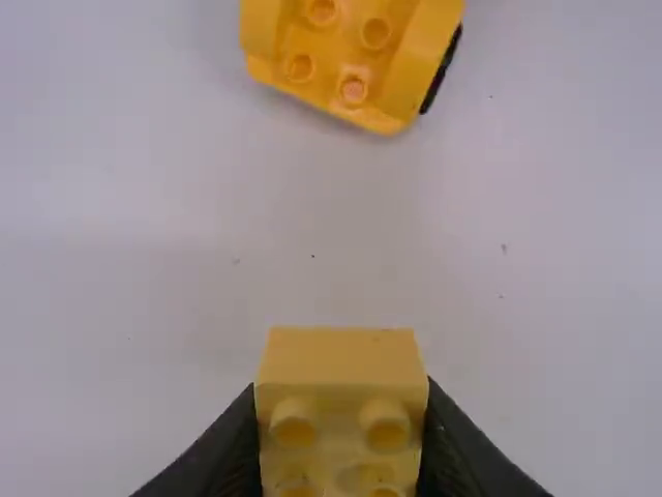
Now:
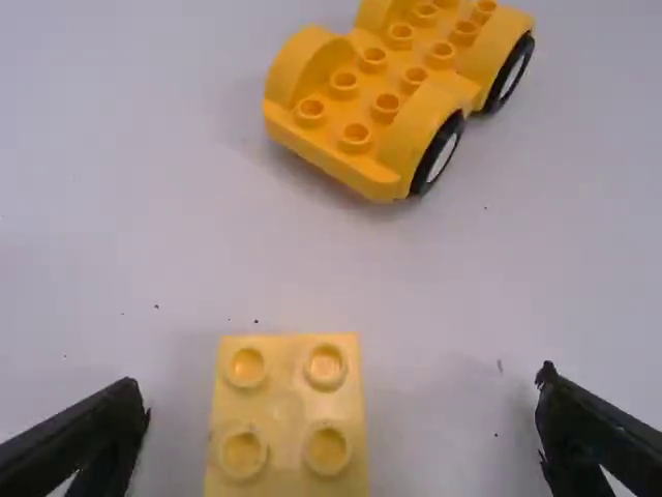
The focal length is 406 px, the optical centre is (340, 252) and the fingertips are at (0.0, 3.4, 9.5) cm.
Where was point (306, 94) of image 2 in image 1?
[284, 35]
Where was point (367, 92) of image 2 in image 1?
[349, 16]
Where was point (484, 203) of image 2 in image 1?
[489, 90]
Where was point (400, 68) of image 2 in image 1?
out of view
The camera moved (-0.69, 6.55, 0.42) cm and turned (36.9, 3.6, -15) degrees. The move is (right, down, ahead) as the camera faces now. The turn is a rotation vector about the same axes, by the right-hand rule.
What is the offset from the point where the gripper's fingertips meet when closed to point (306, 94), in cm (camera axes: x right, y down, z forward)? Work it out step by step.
Match in image 1: (284, 35)
Lens distortion: small
Without the rotation = (284, 35) rotated by (-36.9, -3.6, 15) degrees = (285, 302)
Parallax in y = 302 - 94 = 208 px
Pixels from centre = 302 - 252 = 50 px
Depth = (focal length * move down - pixels from centre * move ahead) / parallax = (406 * 6.55 - 50 * 0.42) / 208 = (2659.3 - 21) / 208 = 2638.3 / 208 = 12.7 cm
Right of the camera = (x - centre x) * depth / focal length = (306 - 340) * 12.7 / 406 = -1.1 cm
Down from the camera = (y - centre y) * depth / focal length = (94 - 252) * 12.7 / 406 = -4.9 cm
Offset = (right, down, depth) - fingertips = (-1.1, -4.9, 12.7) - (0.0, 3.4, 9.5) = (-1.1, -8.3, 3.2) cm
Between the fingers? no
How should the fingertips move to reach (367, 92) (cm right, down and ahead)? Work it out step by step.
Match in image 1: (349, 16)
Lens distortion: small
Without the rotation = (349, 16) rotated by (-36.9, -3.6, 15) degrees = (344, 303)
Parallax in y = 303 - 92 = 211 px
Pixels from centre = 303 - 252 = 51 px
Depth = (focal length * move down - pixels from centre * move ahead) / parallax = (406 * 6.55 - 51 * 0.42) / 211 = (2659.3 - 21.42) / 211 = 2637.88 / 211 = 12.5 cm
Right of the camera = (x - centre x) * depth / focal length = (367 - 340) * 12.5 / 406 = 0.8 cm
Down from the camera = (y - centre y) * depth / focal length = (92 - 252) * 12.5 / 406 = -4.9 cm
Offset = (right, down, depth) - fingertips = (0.8, -4.9, 12.5) - (0.0, 3.4, 9.5) = (0.8, -8.3, 3.0) cm
Between the fingers? no
